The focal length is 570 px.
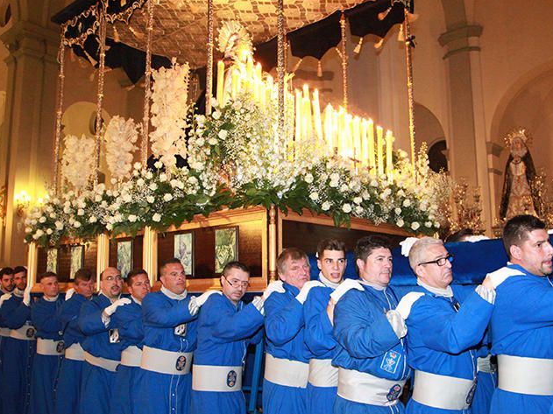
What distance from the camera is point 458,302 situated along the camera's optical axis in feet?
12.8

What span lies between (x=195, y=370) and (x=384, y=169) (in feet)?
14.7

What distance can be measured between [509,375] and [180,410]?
299 centimetres

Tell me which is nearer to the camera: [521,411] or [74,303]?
[521,411]

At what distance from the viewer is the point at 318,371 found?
4170 mm

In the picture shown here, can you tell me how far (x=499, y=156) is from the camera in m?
15.3

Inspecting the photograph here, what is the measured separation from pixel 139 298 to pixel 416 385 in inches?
126

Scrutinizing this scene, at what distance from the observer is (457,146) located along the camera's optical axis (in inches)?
601

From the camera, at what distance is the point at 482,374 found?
4.14m

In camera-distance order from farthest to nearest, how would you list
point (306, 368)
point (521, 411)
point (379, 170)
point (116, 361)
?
point (379, 170) → point (116, 361) → point (306, 368) → point (521, 411)

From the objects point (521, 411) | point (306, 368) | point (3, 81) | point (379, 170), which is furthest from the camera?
point (3, 81)

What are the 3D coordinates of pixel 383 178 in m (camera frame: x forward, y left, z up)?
(6.87, -1.30, 0.34)

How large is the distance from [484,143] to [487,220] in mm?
2029

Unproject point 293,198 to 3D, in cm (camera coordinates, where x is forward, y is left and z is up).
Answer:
(578, -17, 9)

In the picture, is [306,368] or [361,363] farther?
[306,368]

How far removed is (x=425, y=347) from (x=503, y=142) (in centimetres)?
1359

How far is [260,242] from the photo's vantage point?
18.9ft

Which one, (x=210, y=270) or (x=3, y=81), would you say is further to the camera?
(x=3, y=81)

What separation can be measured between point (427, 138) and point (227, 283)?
654 inches

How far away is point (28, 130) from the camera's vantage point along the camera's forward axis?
49.1ft

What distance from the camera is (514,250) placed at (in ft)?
11.0

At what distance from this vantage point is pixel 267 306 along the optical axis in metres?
4.36

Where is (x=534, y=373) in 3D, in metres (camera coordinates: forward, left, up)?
(3.17, -1.46, -0.94)
